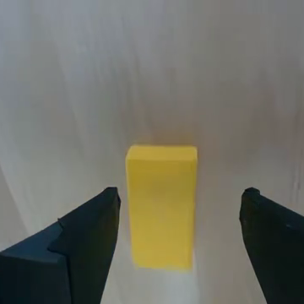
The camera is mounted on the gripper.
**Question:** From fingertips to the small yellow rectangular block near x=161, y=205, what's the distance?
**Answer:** About 9 mm.

